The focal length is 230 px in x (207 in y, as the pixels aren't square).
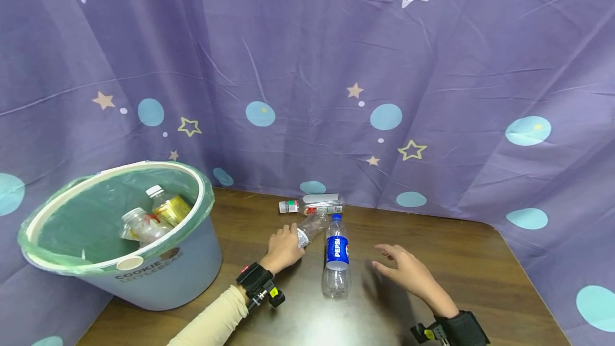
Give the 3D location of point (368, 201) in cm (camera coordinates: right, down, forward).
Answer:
(22.0, 10.7, 75.7)

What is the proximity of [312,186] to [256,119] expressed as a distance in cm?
29.6

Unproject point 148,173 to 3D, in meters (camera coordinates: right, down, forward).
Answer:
(-0.337, 0.002, 0.492)

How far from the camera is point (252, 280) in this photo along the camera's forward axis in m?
0.428

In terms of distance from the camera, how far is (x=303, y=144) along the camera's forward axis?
1.973ft

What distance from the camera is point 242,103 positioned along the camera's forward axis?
1.751 feet

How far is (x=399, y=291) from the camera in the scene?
548mm

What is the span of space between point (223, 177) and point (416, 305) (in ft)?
2.182

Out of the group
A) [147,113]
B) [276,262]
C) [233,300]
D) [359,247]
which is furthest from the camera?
[359,247]

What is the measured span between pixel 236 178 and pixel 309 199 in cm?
26.2

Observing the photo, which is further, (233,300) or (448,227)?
(448,227)

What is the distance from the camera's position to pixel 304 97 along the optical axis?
1.638 feet

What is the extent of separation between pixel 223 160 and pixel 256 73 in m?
0.340

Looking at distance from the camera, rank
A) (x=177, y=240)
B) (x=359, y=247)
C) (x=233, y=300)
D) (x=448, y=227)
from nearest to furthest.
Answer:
(x=177, y=240) < (x=233, y=300) < (x=359, y=247) < (x=448, y=227)

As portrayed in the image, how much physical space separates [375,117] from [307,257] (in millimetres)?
442

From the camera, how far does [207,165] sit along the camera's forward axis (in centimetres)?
75.5

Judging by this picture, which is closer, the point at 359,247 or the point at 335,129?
the point at 335,129

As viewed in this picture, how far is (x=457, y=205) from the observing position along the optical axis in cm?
68.7

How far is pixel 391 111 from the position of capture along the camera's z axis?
1.722 feet

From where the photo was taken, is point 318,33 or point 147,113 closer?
point 318,33

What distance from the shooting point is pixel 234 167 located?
2.380 feet

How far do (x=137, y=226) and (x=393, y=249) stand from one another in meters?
0.560

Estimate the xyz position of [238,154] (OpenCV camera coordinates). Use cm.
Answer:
(-19.3, -6.3, 67.4)
